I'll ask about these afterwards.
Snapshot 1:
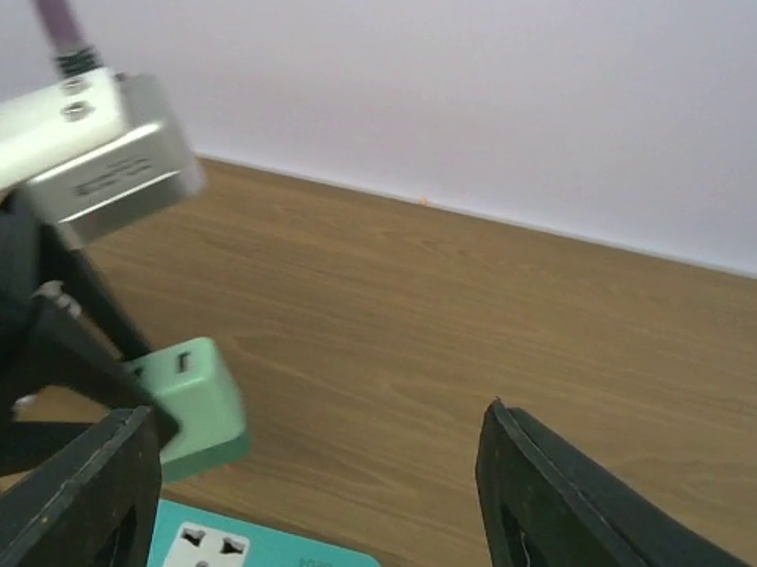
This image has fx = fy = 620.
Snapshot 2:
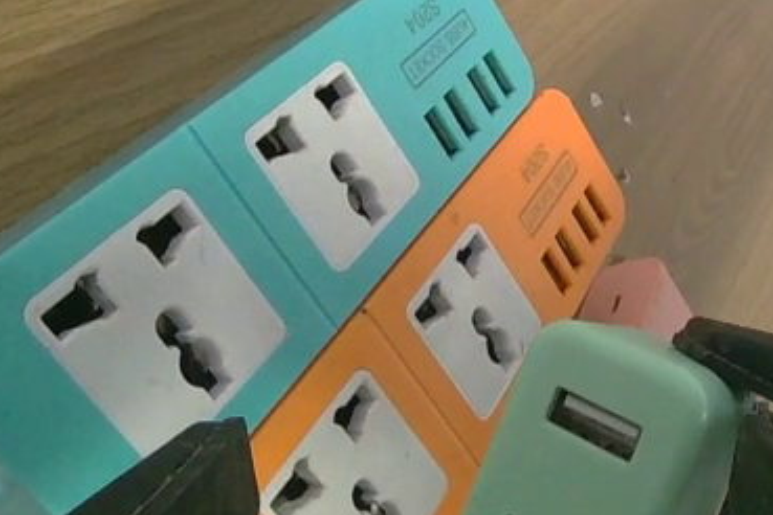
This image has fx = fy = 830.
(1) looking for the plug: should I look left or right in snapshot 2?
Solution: right
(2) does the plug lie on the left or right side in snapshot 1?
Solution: left
